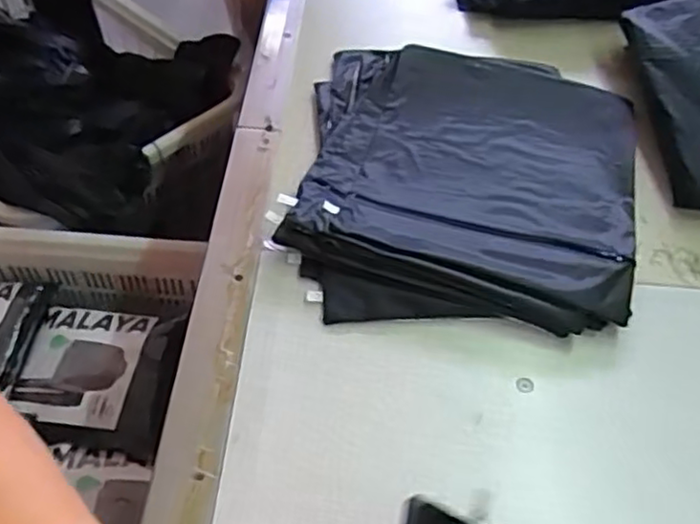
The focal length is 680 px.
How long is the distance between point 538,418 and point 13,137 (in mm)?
1056

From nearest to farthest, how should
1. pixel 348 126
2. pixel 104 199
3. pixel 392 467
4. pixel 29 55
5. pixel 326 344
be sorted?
pixel 392 467
pixel 326 344
pixel 348 126
pixel 104 199
pixel 29 55

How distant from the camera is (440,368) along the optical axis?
56.8cm

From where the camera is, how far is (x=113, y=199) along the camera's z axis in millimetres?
1160

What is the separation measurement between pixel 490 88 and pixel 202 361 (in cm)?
46.4

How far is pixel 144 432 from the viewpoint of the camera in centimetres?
104.7

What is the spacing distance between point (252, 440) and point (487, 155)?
393mm

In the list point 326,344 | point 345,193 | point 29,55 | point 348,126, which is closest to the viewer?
point 326,344

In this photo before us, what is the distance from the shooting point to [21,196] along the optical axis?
3.858ft

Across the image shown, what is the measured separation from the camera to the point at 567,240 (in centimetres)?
64.2

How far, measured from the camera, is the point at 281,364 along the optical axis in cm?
55.5

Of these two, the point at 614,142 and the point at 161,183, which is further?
the point at 161,183

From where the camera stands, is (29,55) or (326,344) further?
(29,55)

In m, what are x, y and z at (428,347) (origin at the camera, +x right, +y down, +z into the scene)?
(0.068, 0.073, 0.580)

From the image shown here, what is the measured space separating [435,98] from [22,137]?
31.65 inches

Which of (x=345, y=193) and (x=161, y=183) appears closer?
(x=345, y=193)

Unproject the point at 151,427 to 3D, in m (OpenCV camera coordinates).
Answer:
(-0.302, 0.253, 1.032)

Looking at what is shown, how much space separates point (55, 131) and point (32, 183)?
15.2 centimetres

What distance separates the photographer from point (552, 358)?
22.70 inches

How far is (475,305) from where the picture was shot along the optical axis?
23.26 inches

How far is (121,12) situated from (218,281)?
46.87 inches

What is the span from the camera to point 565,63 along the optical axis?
2.813 ft

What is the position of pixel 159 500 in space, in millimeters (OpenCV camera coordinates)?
(-135, 169, 481)
